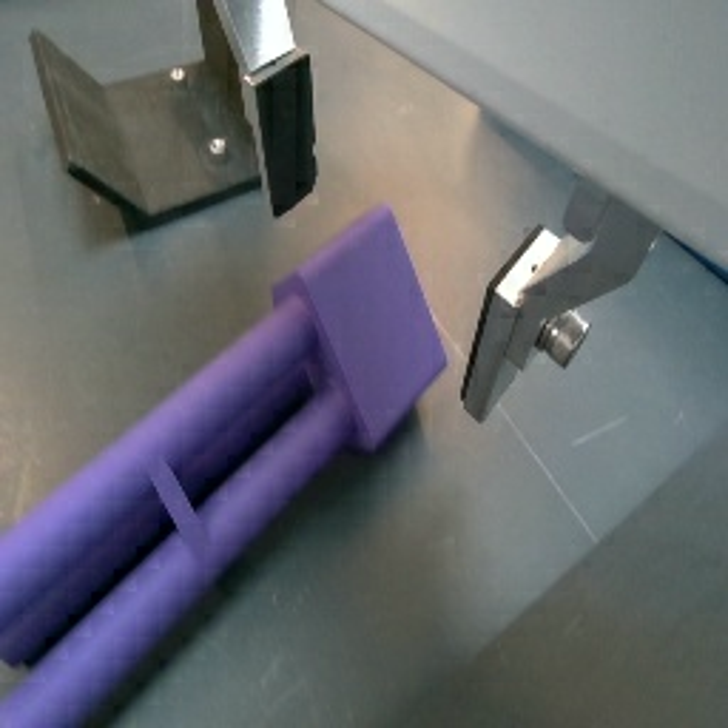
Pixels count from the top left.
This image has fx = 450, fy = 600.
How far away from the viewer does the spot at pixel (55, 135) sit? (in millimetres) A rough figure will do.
205
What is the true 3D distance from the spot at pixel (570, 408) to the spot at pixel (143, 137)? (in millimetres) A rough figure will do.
255
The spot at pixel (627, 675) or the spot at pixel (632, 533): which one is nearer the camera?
spot at pixel (627, 675)
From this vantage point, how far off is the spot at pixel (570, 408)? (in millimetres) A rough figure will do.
188
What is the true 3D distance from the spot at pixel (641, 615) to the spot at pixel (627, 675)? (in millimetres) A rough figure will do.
18
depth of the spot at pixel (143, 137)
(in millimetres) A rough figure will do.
260
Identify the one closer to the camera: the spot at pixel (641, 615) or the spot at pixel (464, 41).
spot at pixel (464, 41)
